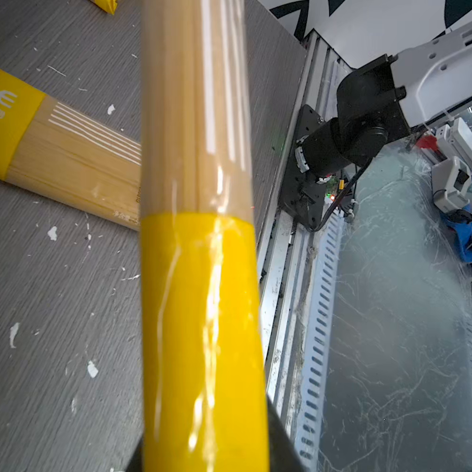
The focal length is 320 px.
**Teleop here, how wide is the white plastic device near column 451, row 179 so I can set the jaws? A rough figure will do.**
8 cm.

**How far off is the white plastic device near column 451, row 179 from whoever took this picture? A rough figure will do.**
66 cm.

